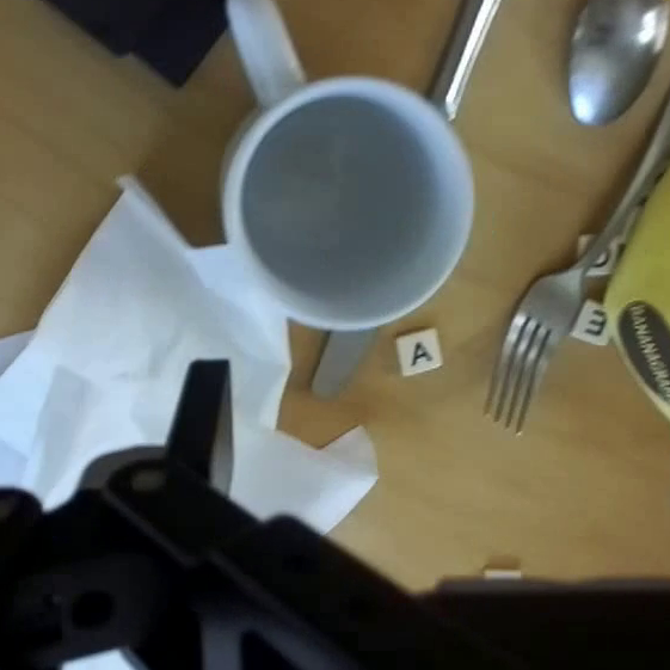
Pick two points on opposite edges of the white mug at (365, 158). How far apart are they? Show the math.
True span: about 7.8 cm
Edges: (227, 154), (468, 161)
Span in the image = sqrt((468 - 227)^2 + (161 - 154)^2) = 241 px
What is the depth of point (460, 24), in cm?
37.2
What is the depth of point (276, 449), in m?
0.392
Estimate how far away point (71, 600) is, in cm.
11.2
